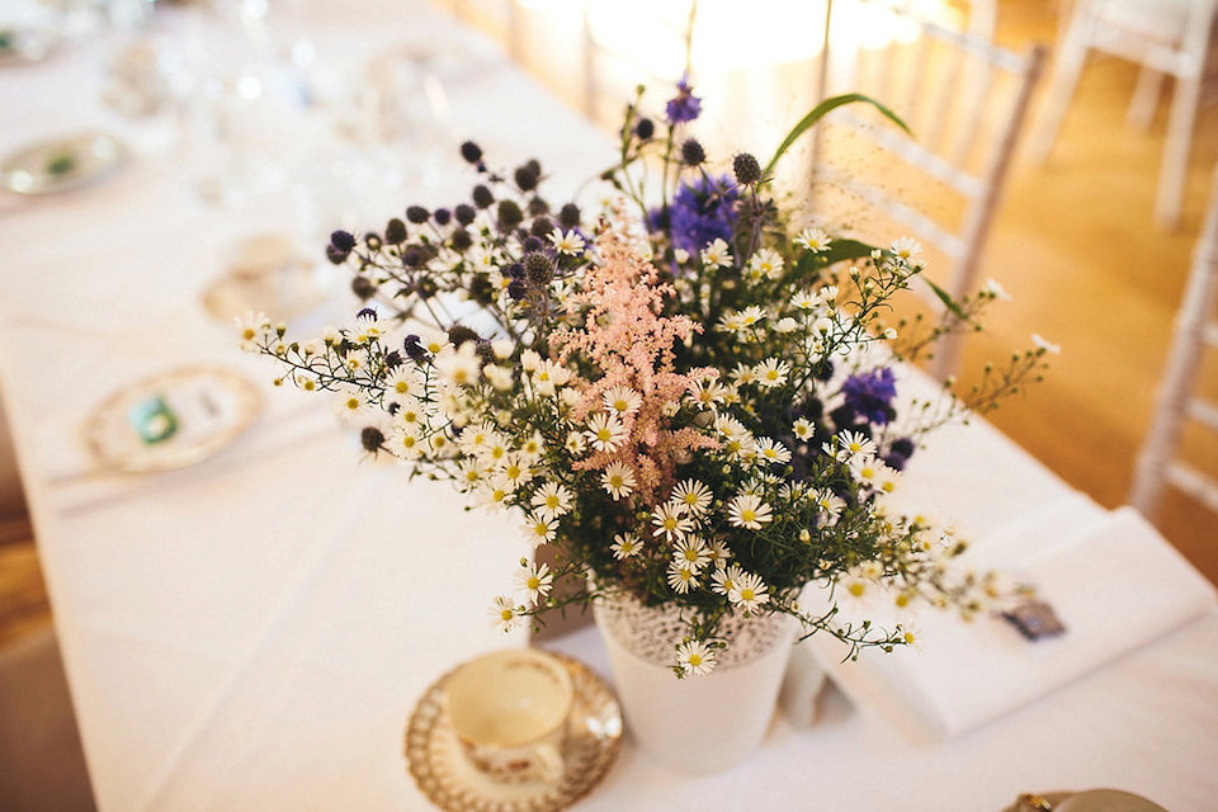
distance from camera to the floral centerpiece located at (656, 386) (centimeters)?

Approximately 66.6 cm

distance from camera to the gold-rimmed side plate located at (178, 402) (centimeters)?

Approximately 120.1 cm

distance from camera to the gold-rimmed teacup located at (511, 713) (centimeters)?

Approximately 85.2 cm

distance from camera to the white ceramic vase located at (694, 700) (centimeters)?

Approximately 80.3 cm

